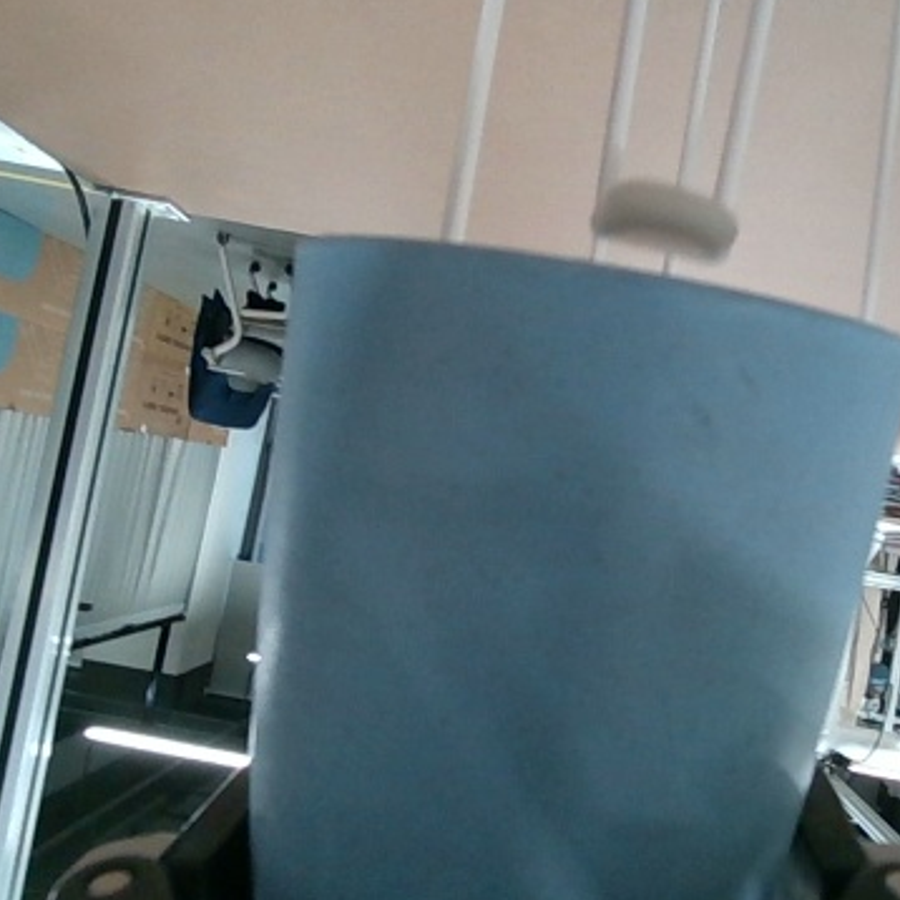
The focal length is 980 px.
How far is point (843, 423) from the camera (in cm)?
9.4
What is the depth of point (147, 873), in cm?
11.1
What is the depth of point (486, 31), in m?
0.402
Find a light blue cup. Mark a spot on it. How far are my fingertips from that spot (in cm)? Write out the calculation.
Where the fingertips would meet: at (535, 806), depth ~ 16.4 cm
Light blue cup: at (579, 491), depth ~ 8.6 cm
Ahead = object depth - fingertip depth = 8.6 - 16.4 = -7.8 cm
Right of the fingertips ~ 0.9 cm
Down from the fingertips ~ -5.8 cm
Straight-line distance = sqrt(ahead**2 + right**2 + down**2) = sqrt((-7.8)**2 + 0.9**2 + (-5.8)**2) = 9.8 cm
